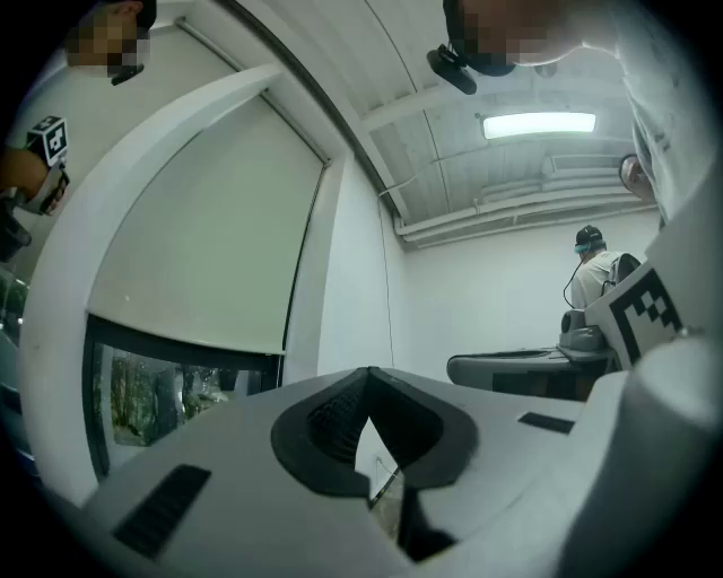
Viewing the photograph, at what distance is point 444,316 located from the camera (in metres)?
1.790

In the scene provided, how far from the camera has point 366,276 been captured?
43.47 inches

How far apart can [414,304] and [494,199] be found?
1510 mm

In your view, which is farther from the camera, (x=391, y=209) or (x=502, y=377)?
(x=391, y=209)

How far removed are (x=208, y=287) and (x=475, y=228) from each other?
8.029 feet

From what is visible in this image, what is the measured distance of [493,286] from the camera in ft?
5.352

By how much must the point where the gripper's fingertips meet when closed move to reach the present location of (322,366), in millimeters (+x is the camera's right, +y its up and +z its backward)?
(-172, -261, -520)

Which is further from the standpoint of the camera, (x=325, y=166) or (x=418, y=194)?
(x=418, y=194)

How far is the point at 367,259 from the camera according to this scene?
1.168m

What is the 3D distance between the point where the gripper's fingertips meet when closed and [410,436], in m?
0.050

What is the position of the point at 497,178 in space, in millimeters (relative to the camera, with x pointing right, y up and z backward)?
(1509, 1226, -1437)

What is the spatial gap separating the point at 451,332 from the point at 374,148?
193.5 cm

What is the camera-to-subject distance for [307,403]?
0.212 feet

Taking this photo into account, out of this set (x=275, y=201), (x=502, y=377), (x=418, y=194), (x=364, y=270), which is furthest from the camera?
(x=418, y=194)

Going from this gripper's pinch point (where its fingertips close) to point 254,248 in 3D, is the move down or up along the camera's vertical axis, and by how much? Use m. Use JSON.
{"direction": "up", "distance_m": 0.218}

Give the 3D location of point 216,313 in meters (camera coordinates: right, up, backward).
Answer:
(-0.513, -0.091, -0.481)

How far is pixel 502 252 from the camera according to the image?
65.98 inches

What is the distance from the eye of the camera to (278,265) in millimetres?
757

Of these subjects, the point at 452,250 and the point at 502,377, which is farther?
the point at 452,250

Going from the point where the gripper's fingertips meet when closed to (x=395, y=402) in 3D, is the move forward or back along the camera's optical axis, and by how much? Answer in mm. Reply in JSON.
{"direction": "back", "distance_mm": 30}

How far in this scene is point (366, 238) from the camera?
1.205m

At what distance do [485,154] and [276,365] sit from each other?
2.404 metres

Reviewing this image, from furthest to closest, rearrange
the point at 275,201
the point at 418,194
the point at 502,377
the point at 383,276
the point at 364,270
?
the point at 418,194
the point at 383,276
the point at 364,270
the point at 275,201
the point at 502,377

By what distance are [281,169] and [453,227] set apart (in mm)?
1784

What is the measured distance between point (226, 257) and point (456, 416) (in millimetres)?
756

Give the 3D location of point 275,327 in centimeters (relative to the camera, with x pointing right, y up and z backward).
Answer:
(-38.9, -17.9, -68.7)

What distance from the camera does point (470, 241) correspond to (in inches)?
75.76
